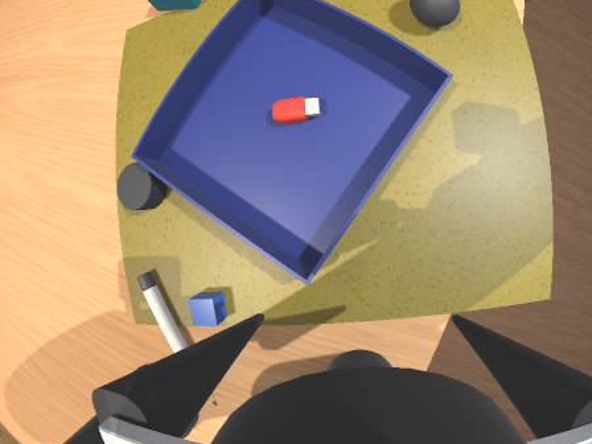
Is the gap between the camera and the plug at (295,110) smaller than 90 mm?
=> no
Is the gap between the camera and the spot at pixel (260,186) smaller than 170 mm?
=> no
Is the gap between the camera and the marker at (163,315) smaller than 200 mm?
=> no
